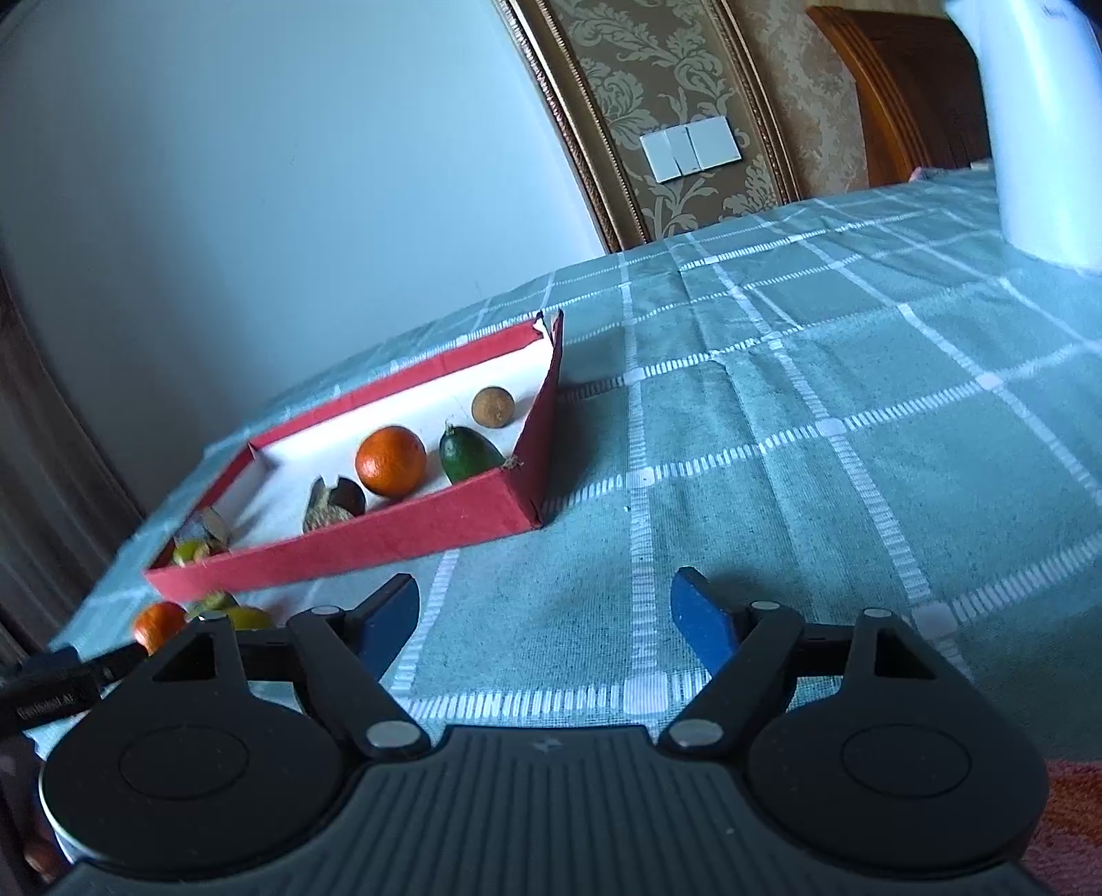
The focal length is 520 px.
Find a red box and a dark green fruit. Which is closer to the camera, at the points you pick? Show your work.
Red box: at (262, 489), depth ≈ 41.5 cm
Dark green fruit: at (468, 452), depth ≈ 25.1 cm
Compare the depths: 25.1 < 41.5
Closer to the camera: dark green fruit
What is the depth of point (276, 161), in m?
0.740
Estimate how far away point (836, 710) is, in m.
0.056
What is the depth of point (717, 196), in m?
0.800
